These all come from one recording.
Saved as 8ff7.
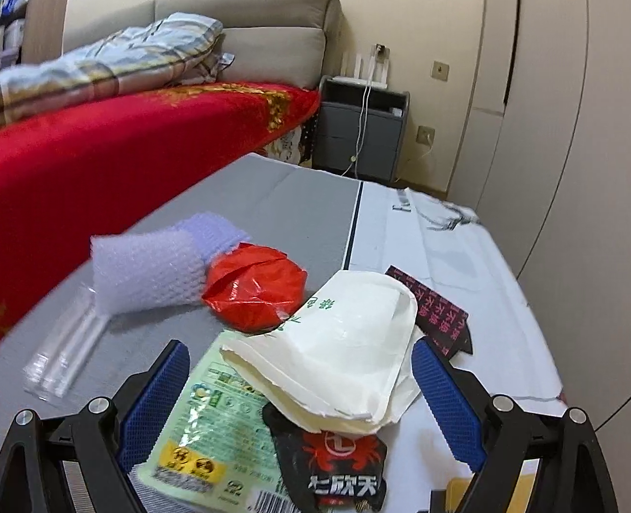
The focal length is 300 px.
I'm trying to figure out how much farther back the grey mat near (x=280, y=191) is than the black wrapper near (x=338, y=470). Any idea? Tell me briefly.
Roughly 323 mm.
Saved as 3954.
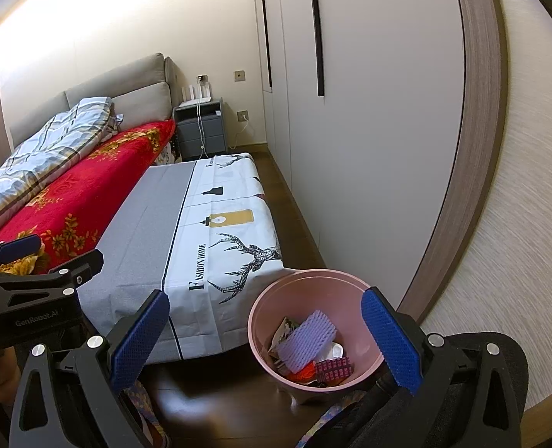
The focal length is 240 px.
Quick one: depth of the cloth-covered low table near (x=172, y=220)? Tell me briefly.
Roughly 581 mm.
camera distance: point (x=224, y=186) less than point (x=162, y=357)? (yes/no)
No
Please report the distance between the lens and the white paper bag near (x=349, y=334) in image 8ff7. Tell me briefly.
Looks like 181 mm.
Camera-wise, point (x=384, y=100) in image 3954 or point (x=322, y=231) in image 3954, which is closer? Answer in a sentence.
Point (x=384, y=100) in image 3954 is closer.
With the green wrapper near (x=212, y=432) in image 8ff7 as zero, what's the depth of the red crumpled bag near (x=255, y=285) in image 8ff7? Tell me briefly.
Close to 82 mm.
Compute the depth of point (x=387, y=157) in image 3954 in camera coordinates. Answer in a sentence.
It's roughly 357 mm from the lens.
